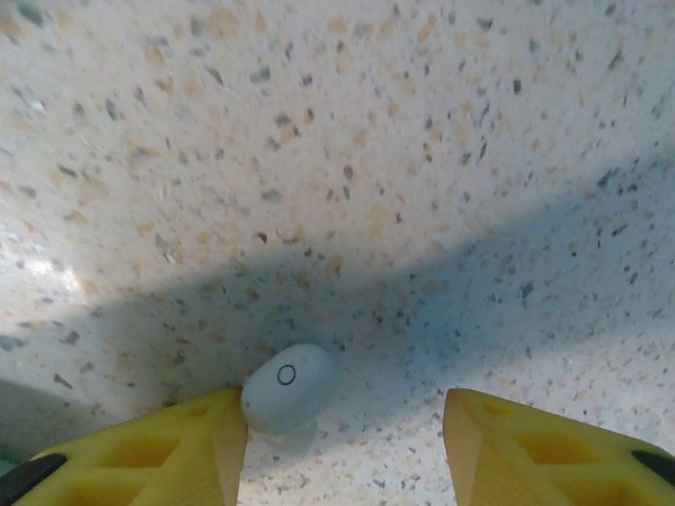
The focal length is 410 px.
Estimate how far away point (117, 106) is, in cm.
6.4
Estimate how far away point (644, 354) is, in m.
0.13
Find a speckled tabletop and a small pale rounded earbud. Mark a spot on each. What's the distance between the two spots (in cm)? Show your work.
Speckled tabletop: pixel (423, 159), depth ≈ 8.1 cm
Small pale rounded earbud: pixel (287, 388), depth ≈ 8.3 cm
Gap across the image ≈ 5.3 cm
Depth gap = 8.3 − 8.1 = 0.2 cm
Straight-line distance = √(gap across the image² + depth gap²) = √(5.3² + 0.2²) = 5.3 cm
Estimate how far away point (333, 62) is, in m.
0.07
